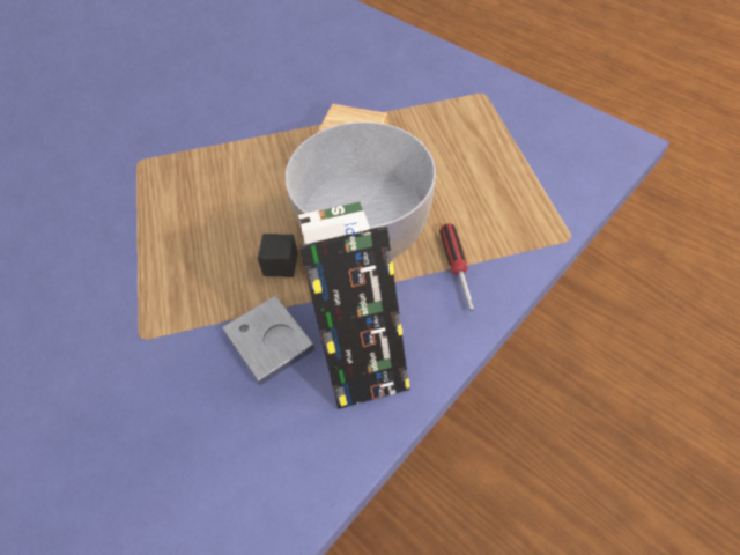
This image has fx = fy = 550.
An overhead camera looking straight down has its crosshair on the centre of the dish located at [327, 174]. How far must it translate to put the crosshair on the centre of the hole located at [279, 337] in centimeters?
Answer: About 17.2 cm.
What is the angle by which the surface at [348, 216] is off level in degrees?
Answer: About 0°.
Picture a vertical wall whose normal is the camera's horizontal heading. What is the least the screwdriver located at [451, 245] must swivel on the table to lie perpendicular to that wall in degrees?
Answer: About 5°.
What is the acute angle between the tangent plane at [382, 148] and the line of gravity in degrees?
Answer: About 5°.
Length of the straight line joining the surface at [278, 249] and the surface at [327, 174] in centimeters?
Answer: About 13.0 cm.
